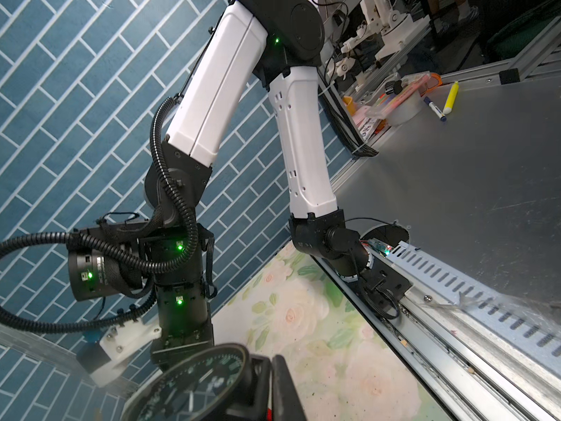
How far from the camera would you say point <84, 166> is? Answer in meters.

0.509

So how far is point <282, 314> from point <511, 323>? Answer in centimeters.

34.3

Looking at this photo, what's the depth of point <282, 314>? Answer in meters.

0.486

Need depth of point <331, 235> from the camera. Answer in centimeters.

35.9

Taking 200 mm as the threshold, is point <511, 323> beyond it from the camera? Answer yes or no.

yes

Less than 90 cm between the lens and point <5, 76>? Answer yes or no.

yes

